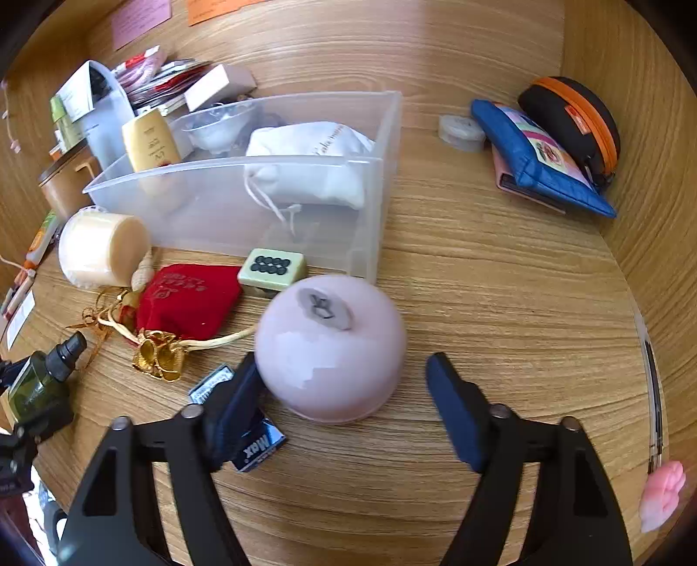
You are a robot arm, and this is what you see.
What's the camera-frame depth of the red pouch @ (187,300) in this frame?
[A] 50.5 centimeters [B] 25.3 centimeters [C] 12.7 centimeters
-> C
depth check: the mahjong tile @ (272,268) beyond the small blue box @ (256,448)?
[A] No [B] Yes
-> B
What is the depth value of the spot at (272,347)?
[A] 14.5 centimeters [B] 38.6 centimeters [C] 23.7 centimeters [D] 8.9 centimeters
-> D
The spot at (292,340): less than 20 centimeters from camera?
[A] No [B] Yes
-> B
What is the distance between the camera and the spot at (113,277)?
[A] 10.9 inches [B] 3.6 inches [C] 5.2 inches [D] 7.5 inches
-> C
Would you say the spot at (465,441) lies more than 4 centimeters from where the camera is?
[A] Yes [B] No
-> A
